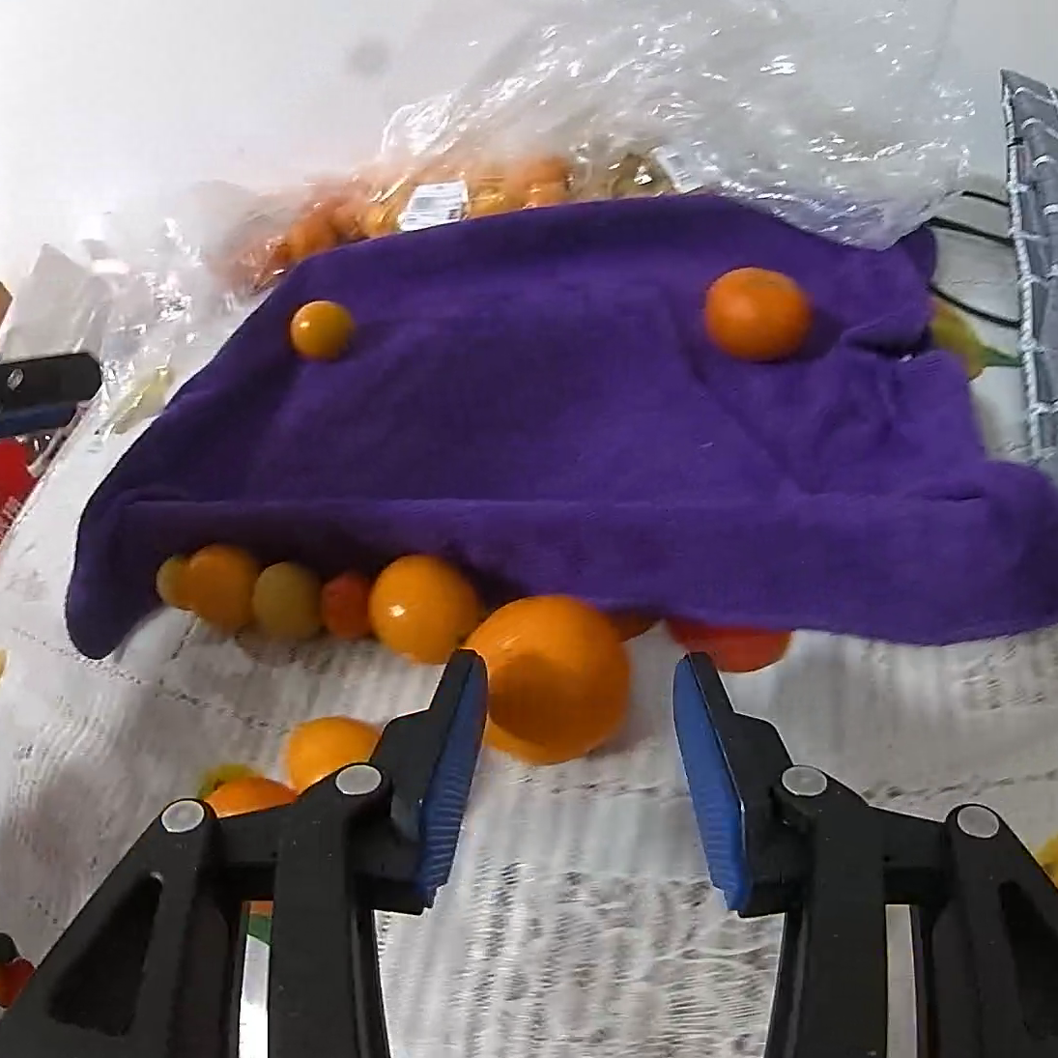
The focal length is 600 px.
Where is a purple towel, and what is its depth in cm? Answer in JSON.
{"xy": [567, 440], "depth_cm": 21.7}
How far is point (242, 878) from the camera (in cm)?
5.8
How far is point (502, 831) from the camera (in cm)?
13.9
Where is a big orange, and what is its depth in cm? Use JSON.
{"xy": [557, 680], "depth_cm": 13.0}
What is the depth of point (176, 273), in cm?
34.5
